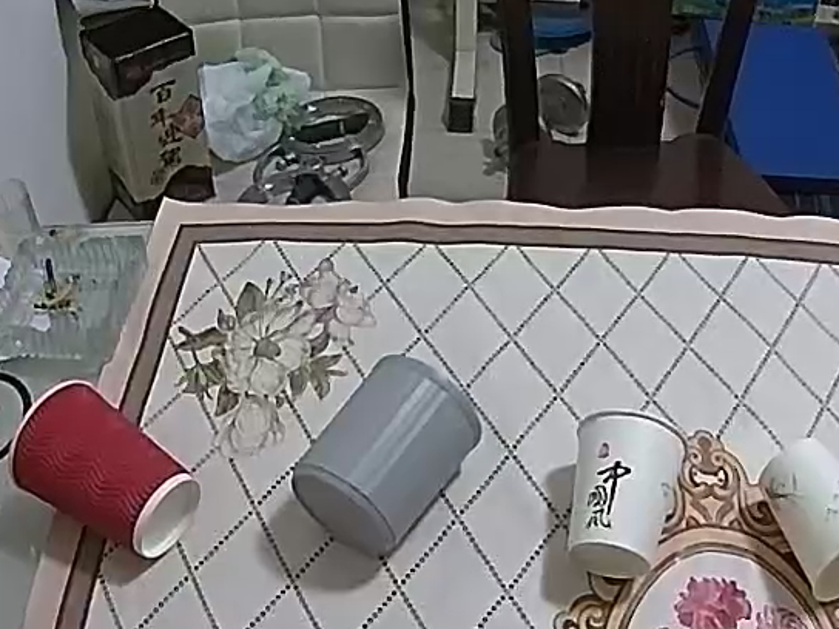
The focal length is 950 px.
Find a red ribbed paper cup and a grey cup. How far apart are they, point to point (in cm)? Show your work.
Red ribbed paper cup: at (87, 460), depth ≈ 58.1 cm
Grey cup: at (404, 432), depth ≈ 57.5 cm
Offset in the image plane ≈ 20.1 cm
Depth offset = 58.1 - 57.5 = 0.6 cm
Distance = sqrt(offset in the image plane^2 + depth offset^2) = sqrt(20.1^2 + 0.6^2) = 20.1 cm
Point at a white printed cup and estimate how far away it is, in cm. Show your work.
Position in the image: (626, 466)
Opposite edges: (609, 579), (637, 413)
Apparent span = sqrt((637 - 609)^2 + (579 - 413)^2) = 168 px
Physical span ≈ 10.3 cm
Distance from the camera = focal length * physical span / apparent span = 950 * 10.3 / 168 = 58.2 cm
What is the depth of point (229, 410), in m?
0.686
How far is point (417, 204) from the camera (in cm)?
81.1
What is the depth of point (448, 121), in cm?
207.6
